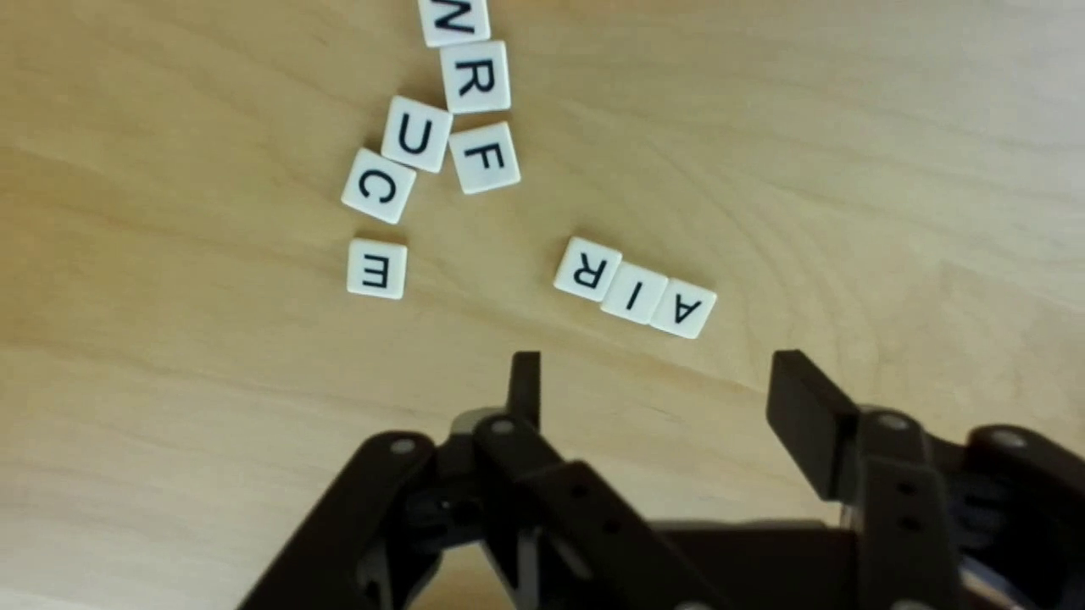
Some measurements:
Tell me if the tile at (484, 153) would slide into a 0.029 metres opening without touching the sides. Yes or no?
yes
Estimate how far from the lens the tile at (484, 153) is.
I'd estimate 0.192 metres.
